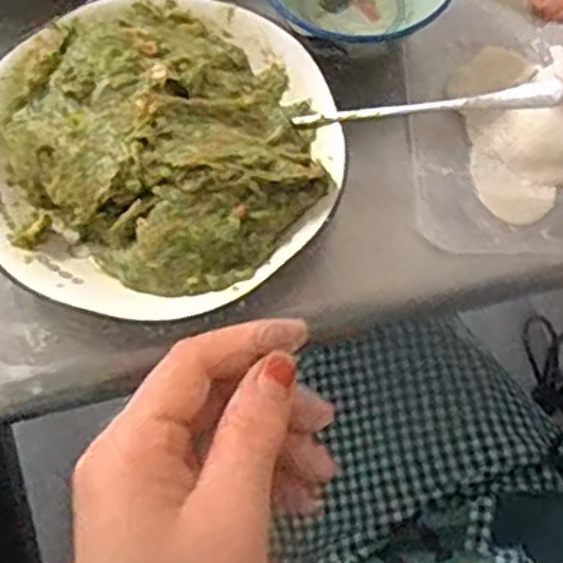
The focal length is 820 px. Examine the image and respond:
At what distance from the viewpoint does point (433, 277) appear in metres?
0.456

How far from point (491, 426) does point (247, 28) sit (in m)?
0.324

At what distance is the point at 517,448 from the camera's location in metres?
0.583

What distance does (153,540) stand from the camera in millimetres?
268

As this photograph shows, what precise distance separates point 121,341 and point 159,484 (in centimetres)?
16.5

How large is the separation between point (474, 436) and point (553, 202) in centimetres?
20.0

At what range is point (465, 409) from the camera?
60.3cm

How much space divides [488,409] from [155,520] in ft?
1.254

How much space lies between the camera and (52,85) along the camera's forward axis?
0.430 meters

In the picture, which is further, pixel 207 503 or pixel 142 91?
pixel 142 91

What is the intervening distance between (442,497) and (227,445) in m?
0.322

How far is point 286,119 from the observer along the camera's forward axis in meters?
0.447

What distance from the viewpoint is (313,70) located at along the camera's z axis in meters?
0.452

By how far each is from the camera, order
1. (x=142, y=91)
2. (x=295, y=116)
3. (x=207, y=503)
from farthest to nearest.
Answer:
(x=295, y=116)
(x=142, y=91)
(x=207, y=503)

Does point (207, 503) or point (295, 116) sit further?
point (295, 116)

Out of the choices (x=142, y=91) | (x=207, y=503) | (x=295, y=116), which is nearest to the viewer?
(x=207, y=503)

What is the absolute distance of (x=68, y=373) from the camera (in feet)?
1.367

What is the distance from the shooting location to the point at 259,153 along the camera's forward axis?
40.7cm

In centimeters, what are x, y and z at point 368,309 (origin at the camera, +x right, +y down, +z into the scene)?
(4.7, 1.4, 45.5)

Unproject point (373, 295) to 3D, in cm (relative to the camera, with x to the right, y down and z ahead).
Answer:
(5.0, 0.6, 45.5)

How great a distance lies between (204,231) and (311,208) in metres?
0.061

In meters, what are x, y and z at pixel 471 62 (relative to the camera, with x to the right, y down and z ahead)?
(0.119, -0.138, 0.501)
